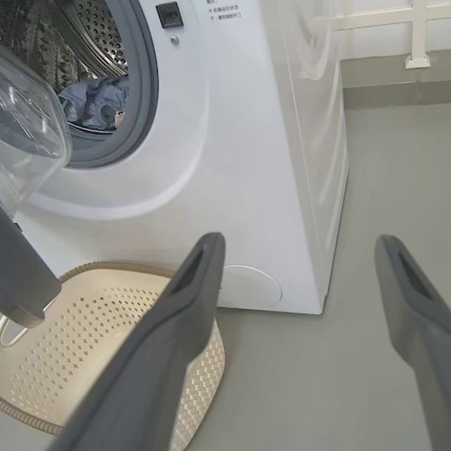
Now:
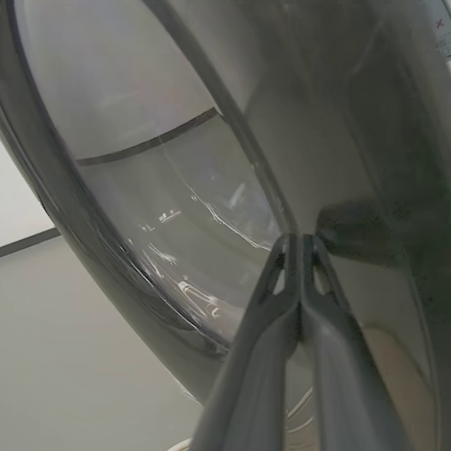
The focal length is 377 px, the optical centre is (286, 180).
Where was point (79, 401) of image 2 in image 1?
out of view
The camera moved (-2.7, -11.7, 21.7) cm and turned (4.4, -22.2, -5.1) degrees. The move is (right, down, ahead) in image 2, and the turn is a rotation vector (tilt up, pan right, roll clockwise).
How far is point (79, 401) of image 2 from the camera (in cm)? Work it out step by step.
Same point in image 1: out of view, so can't triangulate
Estimated depth ≈ 70.5 cm
